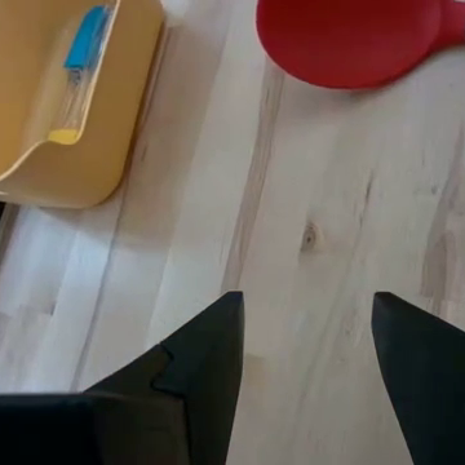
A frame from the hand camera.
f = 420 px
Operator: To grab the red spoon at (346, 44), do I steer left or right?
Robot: right
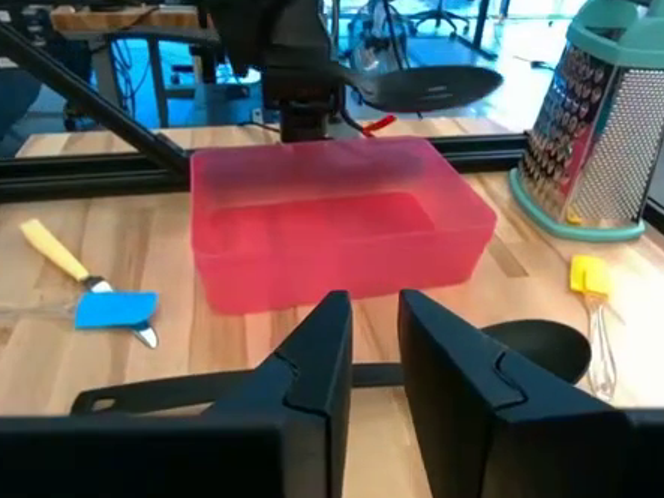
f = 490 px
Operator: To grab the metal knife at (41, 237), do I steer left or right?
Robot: left
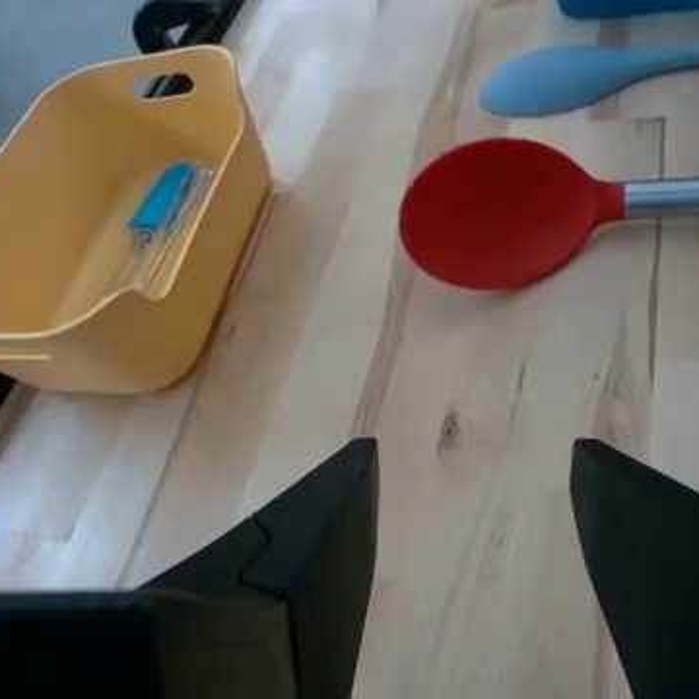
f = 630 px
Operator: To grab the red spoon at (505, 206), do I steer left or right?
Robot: right
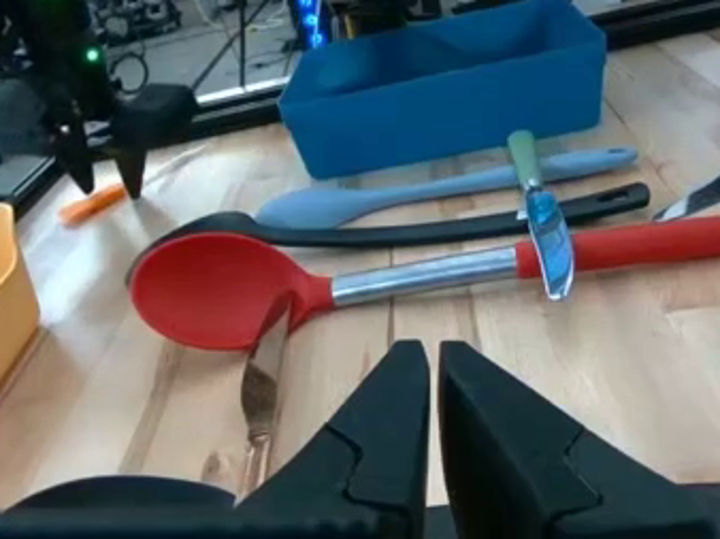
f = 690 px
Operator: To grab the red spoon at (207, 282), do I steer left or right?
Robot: left
